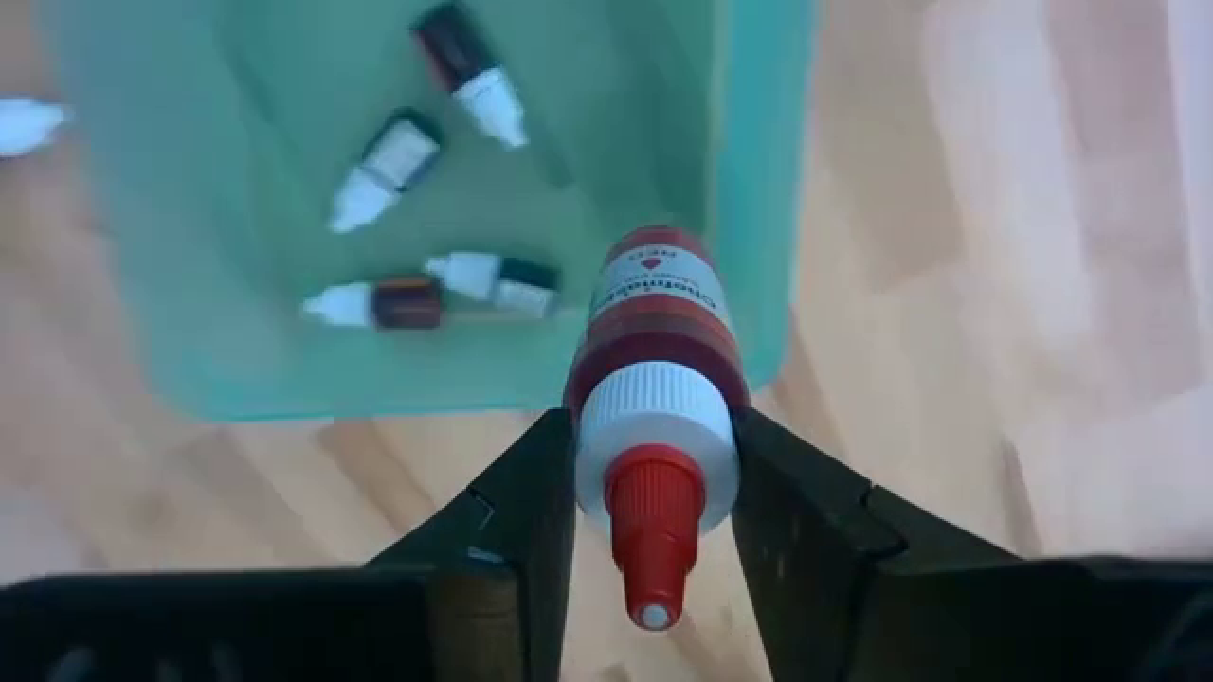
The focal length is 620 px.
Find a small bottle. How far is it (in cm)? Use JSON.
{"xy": [506, 283], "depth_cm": 22.3}
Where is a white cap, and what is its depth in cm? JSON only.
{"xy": [338, 305], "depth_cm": 22.6}
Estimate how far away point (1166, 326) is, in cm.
26.9
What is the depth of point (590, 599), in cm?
30.1
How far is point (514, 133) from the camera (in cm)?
21.1
